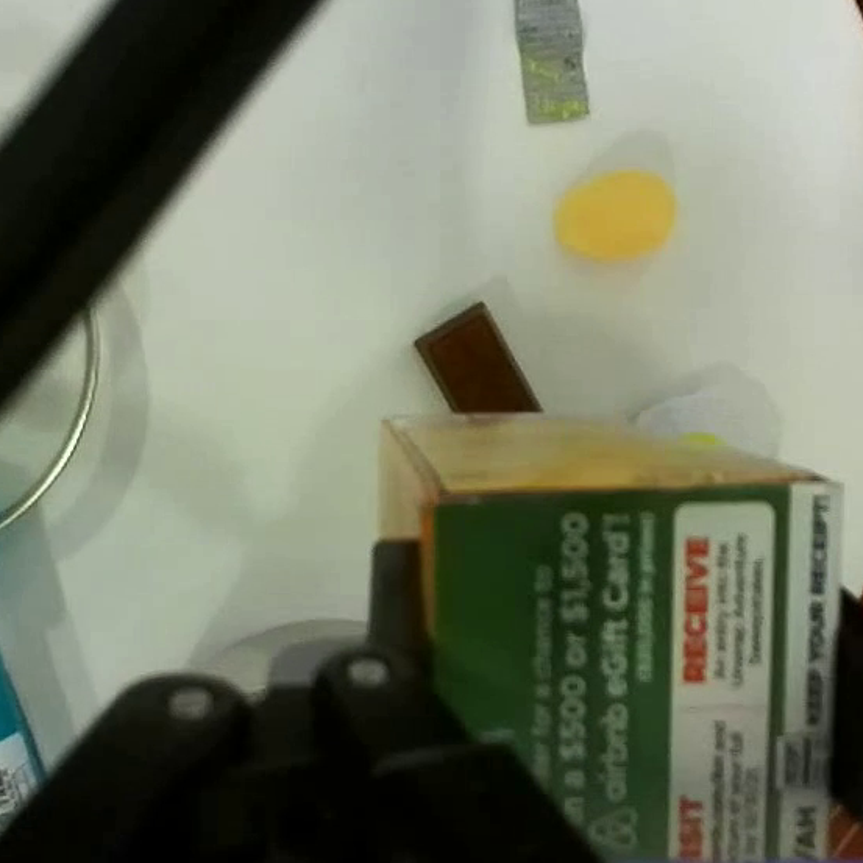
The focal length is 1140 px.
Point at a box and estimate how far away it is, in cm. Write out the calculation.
Position in the image: (632, 589)
Edges: (431, 631), (834, 647)
Size in pixels = √((834 - 431)² + (647 - 631)²) = 403 px
Real size ≈ 4.9 cm
Depth = focal length × real size / size in pixels = 1140 × 4.9 / 403 = 13.9 cm
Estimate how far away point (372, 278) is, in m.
0.469
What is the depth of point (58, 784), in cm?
10.4
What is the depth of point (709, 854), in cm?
14.0
